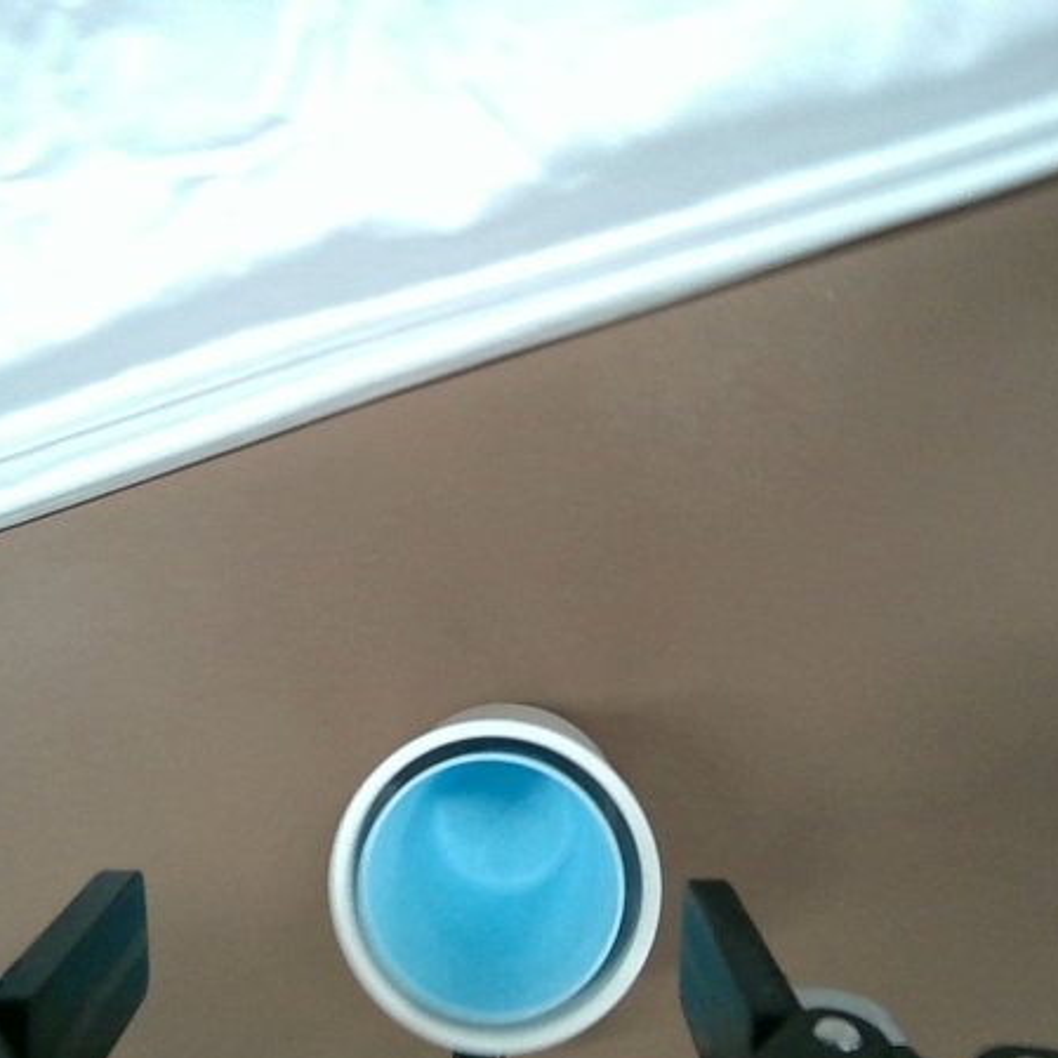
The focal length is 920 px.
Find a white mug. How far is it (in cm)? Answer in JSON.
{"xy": [366, 941], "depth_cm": 26.4}
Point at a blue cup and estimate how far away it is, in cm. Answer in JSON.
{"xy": [491, 901], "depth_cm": 32.7}
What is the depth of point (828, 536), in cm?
33.4
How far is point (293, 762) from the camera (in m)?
0.348
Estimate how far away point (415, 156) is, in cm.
34.6
